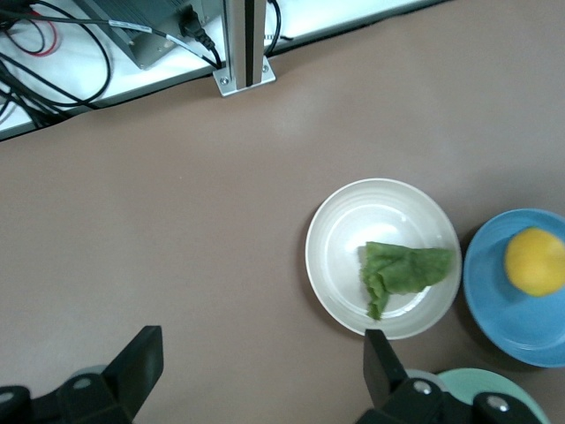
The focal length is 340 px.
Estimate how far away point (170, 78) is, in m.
0.49
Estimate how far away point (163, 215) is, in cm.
42.9
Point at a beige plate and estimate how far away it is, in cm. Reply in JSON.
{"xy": [341, 255], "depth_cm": 43.6}
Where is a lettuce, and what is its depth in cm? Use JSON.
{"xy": [402, 270], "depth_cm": 41.9}
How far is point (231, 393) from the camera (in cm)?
39.1
